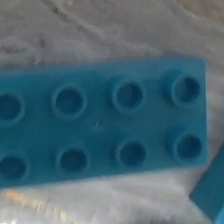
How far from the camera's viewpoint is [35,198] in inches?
5.66

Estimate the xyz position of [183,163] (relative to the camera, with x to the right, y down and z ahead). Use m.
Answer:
(0.020, 0.014, 0.128)

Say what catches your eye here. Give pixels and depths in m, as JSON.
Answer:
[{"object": "light blue brick", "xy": [93, 120], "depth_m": 0.123}]

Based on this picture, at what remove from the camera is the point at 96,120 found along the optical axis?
0.123 m

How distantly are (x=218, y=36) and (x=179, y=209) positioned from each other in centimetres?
5.9

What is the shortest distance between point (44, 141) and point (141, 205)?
0.157 ft

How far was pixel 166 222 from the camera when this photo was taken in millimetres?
156

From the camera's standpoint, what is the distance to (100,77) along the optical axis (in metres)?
0.121

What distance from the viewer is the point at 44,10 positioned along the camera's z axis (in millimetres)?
132

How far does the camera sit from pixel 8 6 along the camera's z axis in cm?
12.9

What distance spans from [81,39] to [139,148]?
0.124 feet

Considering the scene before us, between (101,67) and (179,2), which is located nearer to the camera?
(101,67)

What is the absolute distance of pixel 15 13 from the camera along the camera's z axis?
13.0 cm

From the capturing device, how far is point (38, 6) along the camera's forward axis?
13.1 cm

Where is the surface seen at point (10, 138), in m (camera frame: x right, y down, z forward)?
(-0.027, 0.007, 0.118)
